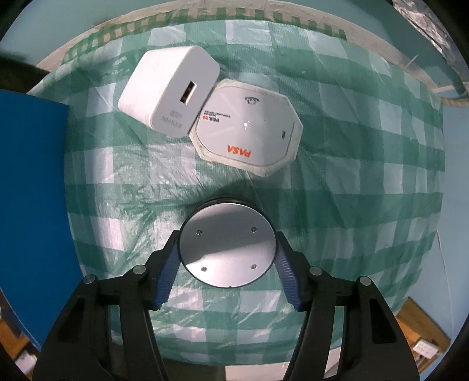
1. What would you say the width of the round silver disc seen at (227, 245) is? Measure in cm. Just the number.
5.9
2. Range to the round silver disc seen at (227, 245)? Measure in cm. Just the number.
10.4
